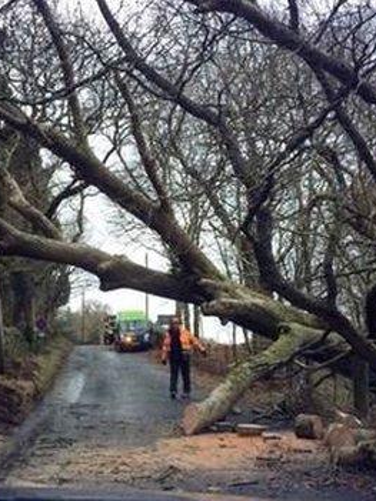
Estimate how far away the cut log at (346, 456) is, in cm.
1146.9
